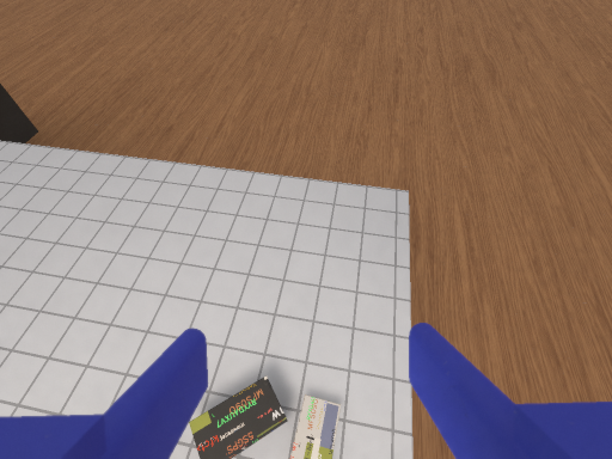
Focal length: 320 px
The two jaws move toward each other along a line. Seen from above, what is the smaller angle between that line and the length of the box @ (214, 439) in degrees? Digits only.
29
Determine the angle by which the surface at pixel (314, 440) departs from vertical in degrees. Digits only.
90
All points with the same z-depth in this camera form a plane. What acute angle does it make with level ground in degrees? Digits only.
37
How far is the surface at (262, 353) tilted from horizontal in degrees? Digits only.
0
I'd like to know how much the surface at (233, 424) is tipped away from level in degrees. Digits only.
0
